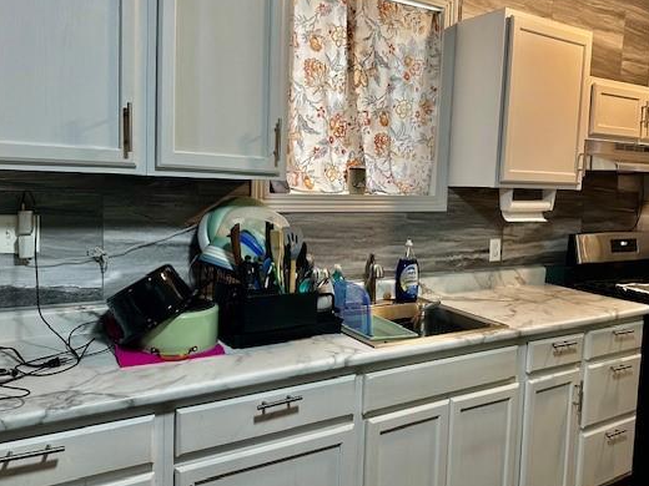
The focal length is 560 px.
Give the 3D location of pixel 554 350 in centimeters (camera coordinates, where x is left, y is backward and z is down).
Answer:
(-91, -216, 42)

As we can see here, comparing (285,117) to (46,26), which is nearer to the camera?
(46,26)

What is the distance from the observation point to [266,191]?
215 centimetres

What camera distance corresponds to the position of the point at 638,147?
2.89 meters

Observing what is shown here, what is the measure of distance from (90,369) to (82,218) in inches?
21.5

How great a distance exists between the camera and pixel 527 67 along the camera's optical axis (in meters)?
2.32

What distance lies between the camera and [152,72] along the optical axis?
1.60 metres

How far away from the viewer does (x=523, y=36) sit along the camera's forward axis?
7.50 ft

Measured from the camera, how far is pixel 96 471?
4.47 feet

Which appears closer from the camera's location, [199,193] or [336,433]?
[336,433]

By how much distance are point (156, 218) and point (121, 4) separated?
0.71 meters

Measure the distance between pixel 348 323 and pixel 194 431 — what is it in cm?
77

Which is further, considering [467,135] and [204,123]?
[467,135]

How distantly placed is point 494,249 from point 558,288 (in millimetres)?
399

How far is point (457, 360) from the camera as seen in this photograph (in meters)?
1.91

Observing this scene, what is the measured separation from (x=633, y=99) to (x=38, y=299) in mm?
2818

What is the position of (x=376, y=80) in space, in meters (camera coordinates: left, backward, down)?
(-0.23, -2.45, -0.73)

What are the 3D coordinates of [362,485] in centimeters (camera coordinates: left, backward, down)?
(-12, -178, 77)

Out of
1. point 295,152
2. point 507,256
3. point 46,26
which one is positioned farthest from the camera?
point 507,256

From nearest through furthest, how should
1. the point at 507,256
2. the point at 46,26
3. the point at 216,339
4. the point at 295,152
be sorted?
the point at 46,26
the point at 216,339
the point at 295,152
the point at 507,256

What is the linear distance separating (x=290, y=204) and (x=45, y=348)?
3.19 ft

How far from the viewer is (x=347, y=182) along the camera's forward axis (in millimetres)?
2423

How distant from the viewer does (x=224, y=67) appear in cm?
170
